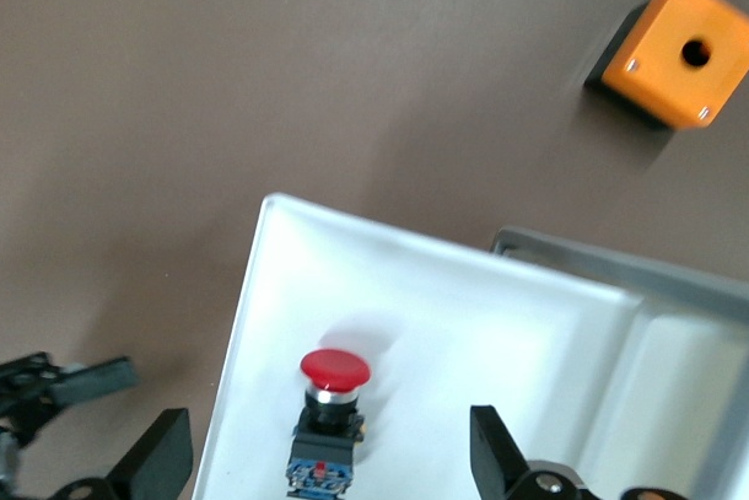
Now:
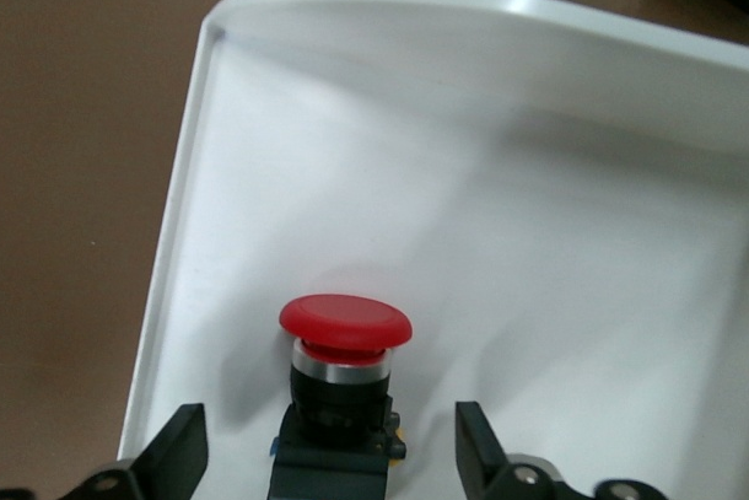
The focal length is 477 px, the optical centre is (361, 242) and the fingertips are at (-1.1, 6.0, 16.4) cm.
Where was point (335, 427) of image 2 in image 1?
[327, 424]
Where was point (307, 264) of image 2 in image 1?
[320, 328]
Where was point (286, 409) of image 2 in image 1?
[301, 411]
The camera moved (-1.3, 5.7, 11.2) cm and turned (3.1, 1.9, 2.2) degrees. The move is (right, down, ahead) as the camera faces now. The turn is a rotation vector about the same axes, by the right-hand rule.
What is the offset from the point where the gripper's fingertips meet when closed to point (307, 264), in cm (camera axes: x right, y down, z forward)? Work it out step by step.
In image 1: (320, 328)
Lens distortion: small
With the camera's turn undone = (320, 328) rotated by (-3.1, -1.9, -2.2) degrees = (307, 357)
Disparity in y = 357 - 264 = 93 px
Pixels from centre = 357 - 242 = 115 px
Depth = (focal length × move down - pixels from centre × move ahead) / disparity = (477 × 5.7 - 115 × 11.2) / 93 = (2718.9 - 1288) / 93 = 1430.9 / 93 = 15.4 cm
Right of the camera = (x - centre x) × depth / focal length = (307 - 361) × 15.4 / 477 = -1.7 cm
Down from the camera = (y - centre y) × depth / focal length = (264 - 242) × 15.4 / 477 = 0.7 cm
From the fingertips = (right, down, depth) - fingertips = (-1.7, 0.7, 15.4) - (-1.1, 6.0, 16.4) = (-0.6, -5.3, -1.0) cm
Would closing now pinch that exact spot? no
